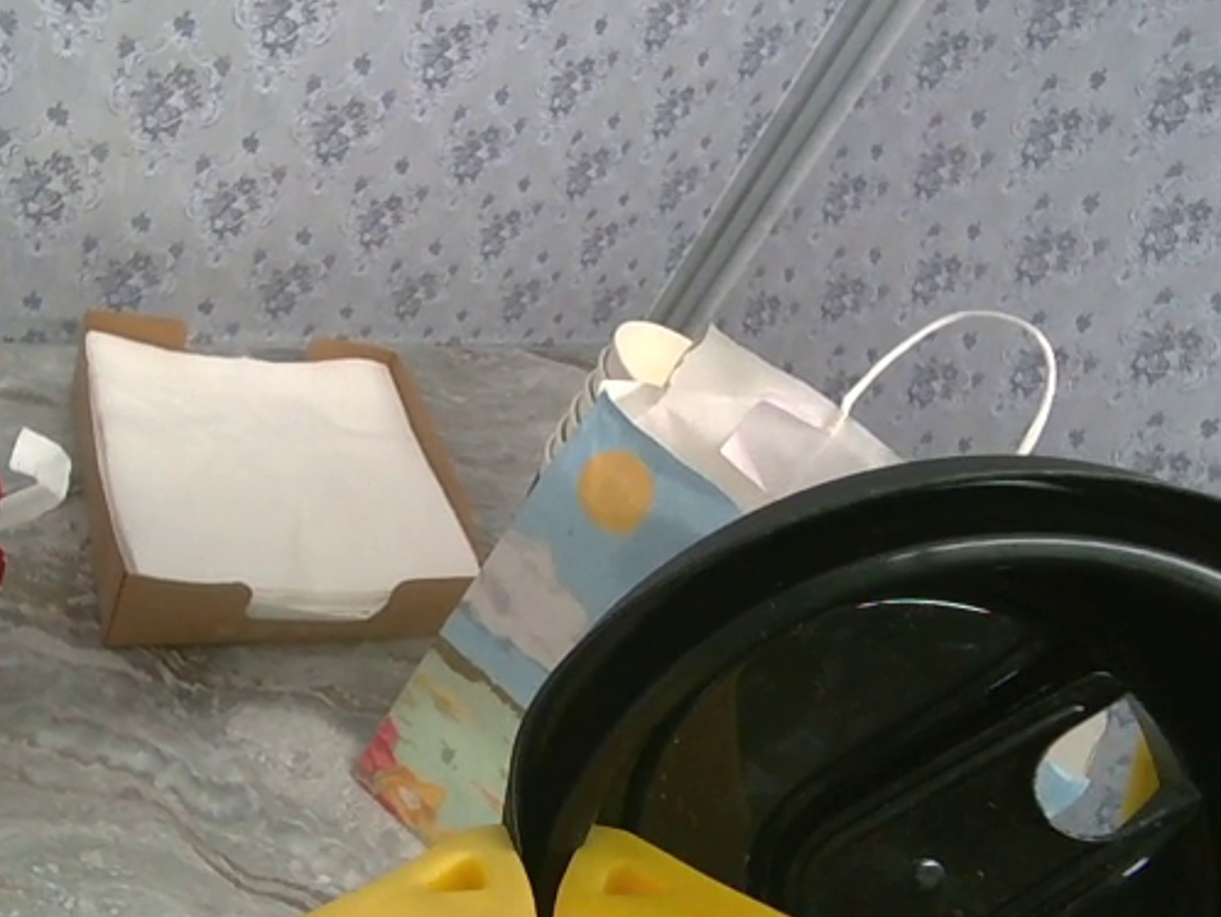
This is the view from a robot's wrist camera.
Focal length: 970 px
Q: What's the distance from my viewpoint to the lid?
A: 10.9 cm
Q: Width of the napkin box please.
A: 21.9 cm
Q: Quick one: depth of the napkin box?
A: 56.7 cm
